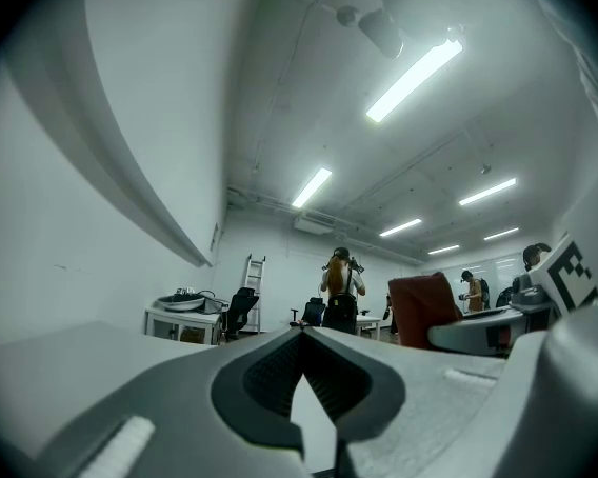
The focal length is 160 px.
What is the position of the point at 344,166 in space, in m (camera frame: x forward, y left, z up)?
(2.712, -0.829, 1.321)

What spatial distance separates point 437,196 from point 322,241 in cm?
327.3

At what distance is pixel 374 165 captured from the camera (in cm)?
258.9

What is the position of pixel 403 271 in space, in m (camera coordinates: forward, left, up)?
(5.771, -4.323, -1.290)

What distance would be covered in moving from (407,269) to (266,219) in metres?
6.07

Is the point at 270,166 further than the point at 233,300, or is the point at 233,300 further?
the point at 270,166

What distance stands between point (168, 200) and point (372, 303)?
17.845 feet

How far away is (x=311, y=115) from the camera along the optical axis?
6.107 feet

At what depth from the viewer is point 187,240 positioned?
146.3cm

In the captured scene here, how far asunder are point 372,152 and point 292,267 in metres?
3.00

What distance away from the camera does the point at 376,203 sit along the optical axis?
383.8 cm

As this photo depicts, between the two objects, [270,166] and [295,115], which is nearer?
[295,115]

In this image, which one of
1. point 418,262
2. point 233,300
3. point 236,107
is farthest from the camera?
point 418,262

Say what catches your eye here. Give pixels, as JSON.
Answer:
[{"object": "cloth", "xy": [424, 310]}]

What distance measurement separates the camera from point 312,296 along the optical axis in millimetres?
3856

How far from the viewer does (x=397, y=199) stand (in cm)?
355.6

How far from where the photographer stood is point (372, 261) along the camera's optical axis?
5.11 m

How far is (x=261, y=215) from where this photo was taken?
3.97 meters
